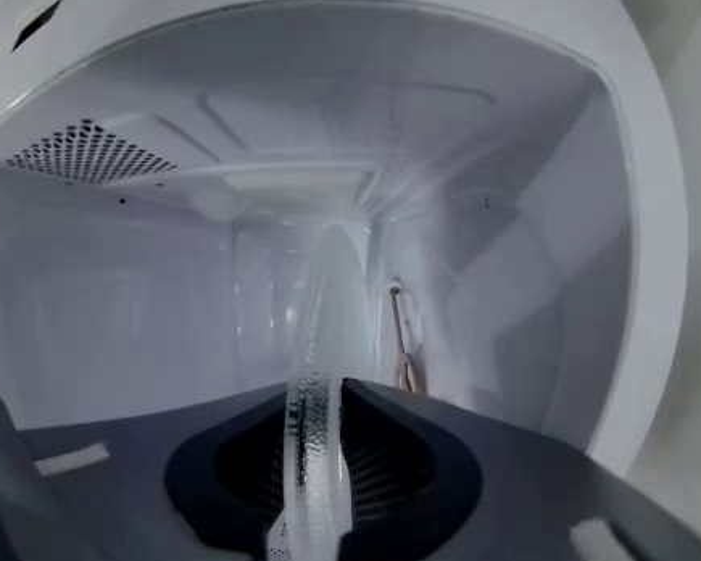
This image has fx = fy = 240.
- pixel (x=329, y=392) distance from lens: 10.3 centimetres
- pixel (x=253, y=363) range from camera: 31.6 centimetres
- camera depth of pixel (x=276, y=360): 32.2 centimetres
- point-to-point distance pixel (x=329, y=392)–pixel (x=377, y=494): 4.6 centimetres
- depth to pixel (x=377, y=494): 7.6 centimetres
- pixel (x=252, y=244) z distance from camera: 29.3 centimetres
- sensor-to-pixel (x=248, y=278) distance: 29.9 centimetres
